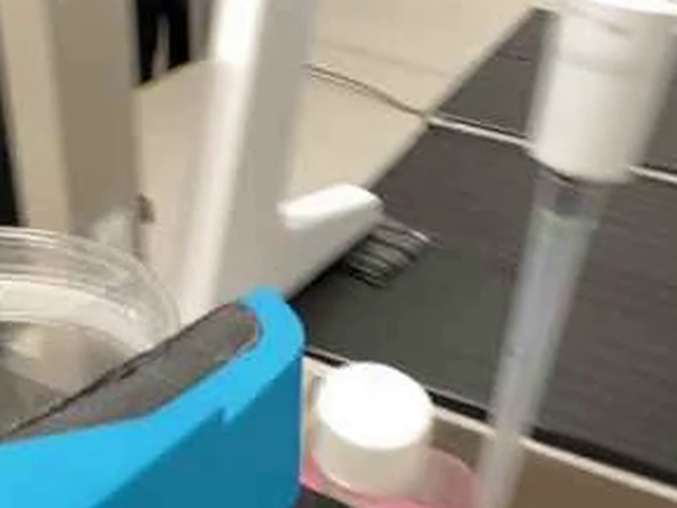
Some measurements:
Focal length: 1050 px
From the camera, how far is pixel x=577, y=5? 0.305 m
From the camera, how far is pixel x=450, y=66? 1.056 m
From the camera, how far is pixel x=647, y=488? 0.396 m
From the camera, how far is pixel x=69, y=90? 0.343 m
From the camera, how far is pixel x=333, y=15? 1.099 m
From the camera, how far is pixel x=659, y=385? 0.444 m
How far do you reckon pixel x=450, y=66 is from pixel x=544, y=497? 0.704 m
